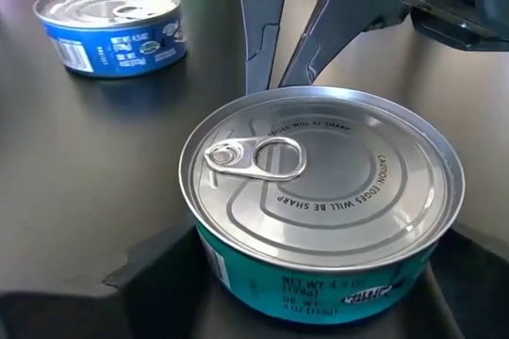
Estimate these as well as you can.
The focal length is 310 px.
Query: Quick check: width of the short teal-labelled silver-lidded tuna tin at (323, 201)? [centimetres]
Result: 7.8 centimetres
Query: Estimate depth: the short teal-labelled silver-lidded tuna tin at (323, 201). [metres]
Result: 0.082 metres
